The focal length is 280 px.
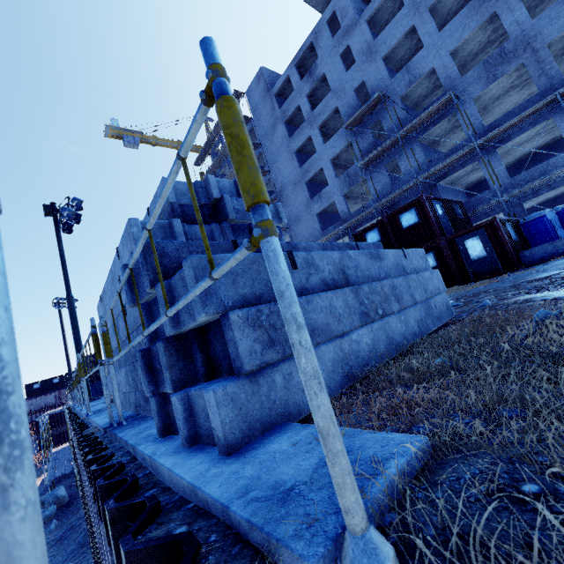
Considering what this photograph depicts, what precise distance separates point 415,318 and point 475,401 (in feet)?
7.10

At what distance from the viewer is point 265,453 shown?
1312mm

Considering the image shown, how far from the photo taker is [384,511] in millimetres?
802

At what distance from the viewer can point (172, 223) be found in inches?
137

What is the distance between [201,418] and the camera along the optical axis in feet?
5.61

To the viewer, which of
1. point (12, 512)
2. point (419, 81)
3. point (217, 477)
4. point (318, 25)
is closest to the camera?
point (12, 512)

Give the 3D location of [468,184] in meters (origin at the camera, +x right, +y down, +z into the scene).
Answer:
(17.19, -8.98, 26.02)

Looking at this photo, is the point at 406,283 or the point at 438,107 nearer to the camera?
the point at 406,283

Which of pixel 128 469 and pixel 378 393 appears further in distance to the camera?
pixel 128 469

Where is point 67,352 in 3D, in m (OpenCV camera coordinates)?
(-23.83, 7.88, 31.31)

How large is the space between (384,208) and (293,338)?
27045mm

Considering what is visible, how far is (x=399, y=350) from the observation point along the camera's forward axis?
2.85 metres

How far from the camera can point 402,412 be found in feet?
4.41

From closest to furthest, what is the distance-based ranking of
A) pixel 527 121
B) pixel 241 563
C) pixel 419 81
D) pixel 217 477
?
1. pixel 241 563
2. pixel 217 477
3. pixel 527 121
4. pixel 419 81

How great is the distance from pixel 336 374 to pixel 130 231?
267cm

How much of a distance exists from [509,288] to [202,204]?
21.3 ft

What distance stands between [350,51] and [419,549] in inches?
1415

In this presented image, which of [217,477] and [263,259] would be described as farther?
[263,259]

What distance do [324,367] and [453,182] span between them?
91.8 feet

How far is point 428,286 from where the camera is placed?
13.1ft

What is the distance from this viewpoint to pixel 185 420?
1776 millimetres

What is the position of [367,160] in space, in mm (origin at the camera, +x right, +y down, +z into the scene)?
(7407, -10554, 24562)

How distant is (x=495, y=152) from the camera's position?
61.7ft
